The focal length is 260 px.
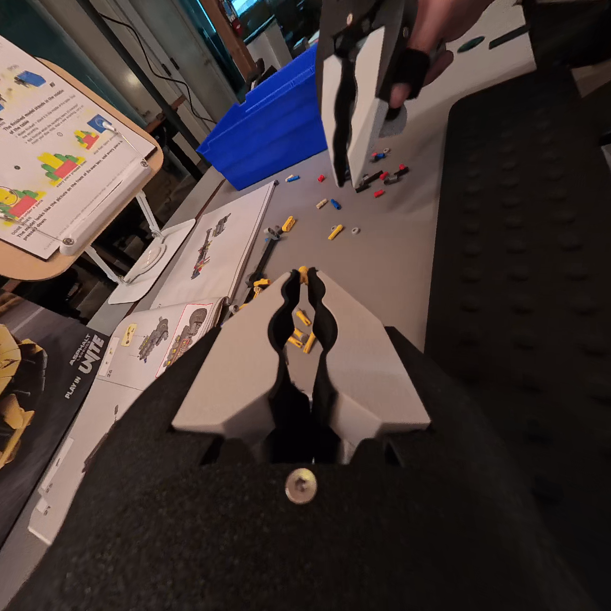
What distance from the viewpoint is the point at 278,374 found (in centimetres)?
7.7

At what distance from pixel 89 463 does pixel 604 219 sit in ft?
1.589

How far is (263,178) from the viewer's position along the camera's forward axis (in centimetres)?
51.7

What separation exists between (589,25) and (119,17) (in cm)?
543.0

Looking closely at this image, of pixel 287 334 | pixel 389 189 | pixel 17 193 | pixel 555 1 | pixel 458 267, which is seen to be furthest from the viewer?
pixel 555 1

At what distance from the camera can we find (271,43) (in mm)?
4096

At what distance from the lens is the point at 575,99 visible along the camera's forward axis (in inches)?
8.18

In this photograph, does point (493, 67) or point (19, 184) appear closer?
point (493, 67)

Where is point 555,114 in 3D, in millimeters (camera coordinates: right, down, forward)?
(202, -154, 208)

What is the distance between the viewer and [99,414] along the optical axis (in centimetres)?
32.6

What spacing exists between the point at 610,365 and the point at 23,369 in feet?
1.767

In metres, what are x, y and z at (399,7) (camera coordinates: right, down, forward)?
(0.062, -0.194, 0.169)

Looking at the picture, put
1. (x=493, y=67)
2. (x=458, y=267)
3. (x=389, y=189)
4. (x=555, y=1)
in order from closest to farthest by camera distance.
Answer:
(x=458, y=267), (x=389, y=189), (x=493, y=67), (x=555, y=1)

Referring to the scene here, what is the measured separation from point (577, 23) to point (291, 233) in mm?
837

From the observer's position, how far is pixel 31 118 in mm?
405

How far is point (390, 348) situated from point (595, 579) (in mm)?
103

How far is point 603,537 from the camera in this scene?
0.090 metres

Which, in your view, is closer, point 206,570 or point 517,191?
point 206,570

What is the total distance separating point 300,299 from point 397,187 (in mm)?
166

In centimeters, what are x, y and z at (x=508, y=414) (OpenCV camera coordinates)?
(9.5, 5.1, 12.1)

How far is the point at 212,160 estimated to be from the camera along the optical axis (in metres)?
0.498

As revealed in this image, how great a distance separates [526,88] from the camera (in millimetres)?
244
